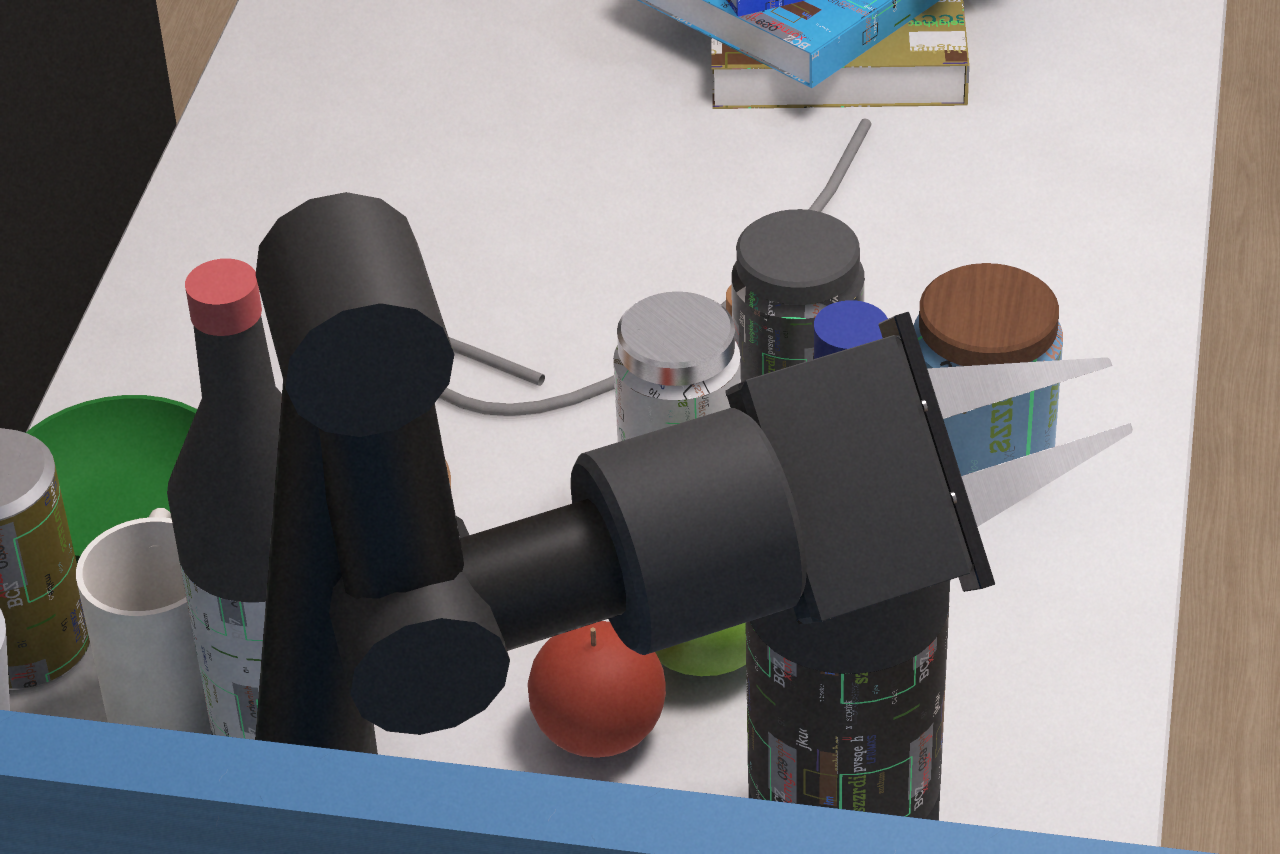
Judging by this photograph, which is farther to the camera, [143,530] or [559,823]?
[143,530]

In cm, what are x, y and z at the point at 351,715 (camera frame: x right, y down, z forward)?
(-10.2, 10.2, 109.4)

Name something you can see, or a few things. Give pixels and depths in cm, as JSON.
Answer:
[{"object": "mug", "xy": [142, 643], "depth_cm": 142.9}]

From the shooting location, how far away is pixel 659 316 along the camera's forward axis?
1495mm

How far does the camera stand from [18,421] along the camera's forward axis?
229.0 centimetres

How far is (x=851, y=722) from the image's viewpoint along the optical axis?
1.322 m

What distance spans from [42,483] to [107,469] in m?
0.177

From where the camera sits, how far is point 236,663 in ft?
4.534

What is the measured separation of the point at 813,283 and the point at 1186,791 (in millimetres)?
1139

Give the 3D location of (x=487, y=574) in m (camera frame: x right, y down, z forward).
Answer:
(-0.051, 0.050, 1.040)

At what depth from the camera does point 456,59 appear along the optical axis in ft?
6.265

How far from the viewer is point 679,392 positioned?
4.854 ft

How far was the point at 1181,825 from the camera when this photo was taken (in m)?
2.508

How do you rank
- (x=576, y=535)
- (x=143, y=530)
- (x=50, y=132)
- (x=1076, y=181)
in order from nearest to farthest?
(x=576, y=535) → (x=143, y=530) → (x=1076, y=181) → (x=50, y=132)

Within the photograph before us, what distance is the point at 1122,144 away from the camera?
1.823 m

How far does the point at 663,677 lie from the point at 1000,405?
230mm

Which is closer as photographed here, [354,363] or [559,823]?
[559,823]

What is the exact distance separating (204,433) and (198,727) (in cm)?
21.1
